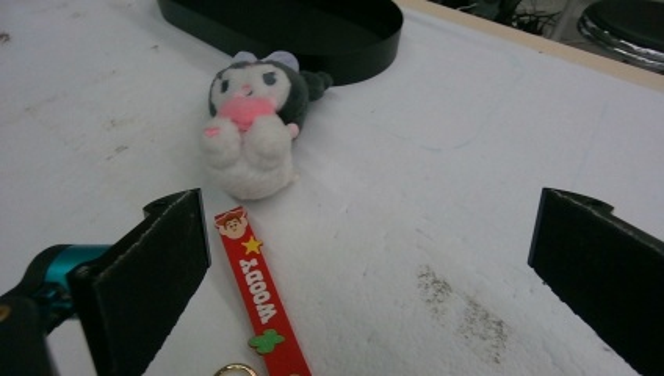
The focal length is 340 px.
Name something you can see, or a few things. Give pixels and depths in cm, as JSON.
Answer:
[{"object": "small black-and-white plush toy", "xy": [252, 129], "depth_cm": 17.5}, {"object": "red rubber keychain strap", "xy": [260, 303], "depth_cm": 16.2}]

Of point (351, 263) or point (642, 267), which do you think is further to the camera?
point (351, 263)

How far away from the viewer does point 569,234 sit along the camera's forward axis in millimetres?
80

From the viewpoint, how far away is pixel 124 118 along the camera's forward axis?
258 millimetres

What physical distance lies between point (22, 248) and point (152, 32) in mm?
254

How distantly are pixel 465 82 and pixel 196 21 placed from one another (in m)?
0.258

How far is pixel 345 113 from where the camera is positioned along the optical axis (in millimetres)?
267

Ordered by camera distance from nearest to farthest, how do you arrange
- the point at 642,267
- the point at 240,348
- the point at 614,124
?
the point at 642,267
the point at 240,348
the point at 614,124

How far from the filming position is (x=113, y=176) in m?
0.220

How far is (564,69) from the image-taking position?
1.047 feet

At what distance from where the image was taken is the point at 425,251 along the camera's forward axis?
0.190 metres

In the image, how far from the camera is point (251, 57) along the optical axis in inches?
9.37

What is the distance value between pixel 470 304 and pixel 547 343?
37mm

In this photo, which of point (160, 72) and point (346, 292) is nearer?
point (346, 292)

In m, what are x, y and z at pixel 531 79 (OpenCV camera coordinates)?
(0.181, -0.098, 0.307)

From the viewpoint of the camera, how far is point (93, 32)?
0.346m

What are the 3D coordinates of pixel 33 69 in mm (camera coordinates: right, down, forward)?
(-263, -104, 299)

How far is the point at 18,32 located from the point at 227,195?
1.068 ft
